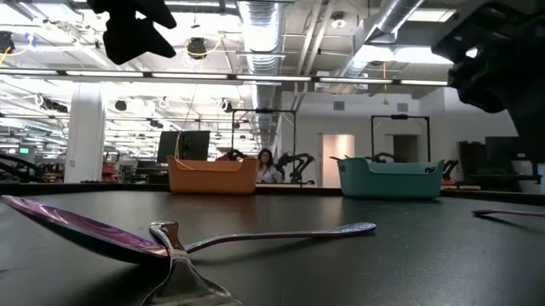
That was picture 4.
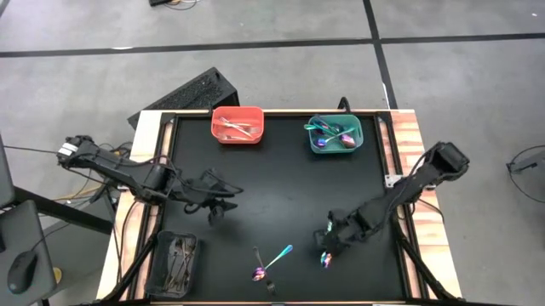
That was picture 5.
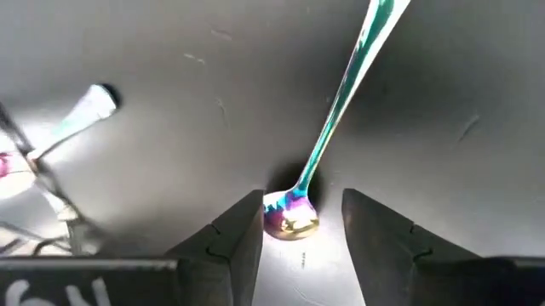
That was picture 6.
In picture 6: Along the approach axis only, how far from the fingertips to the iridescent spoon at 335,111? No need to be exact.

3 centimeters

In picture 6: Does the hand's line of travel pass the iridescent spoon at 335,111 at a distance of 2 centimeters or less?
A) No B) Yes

A

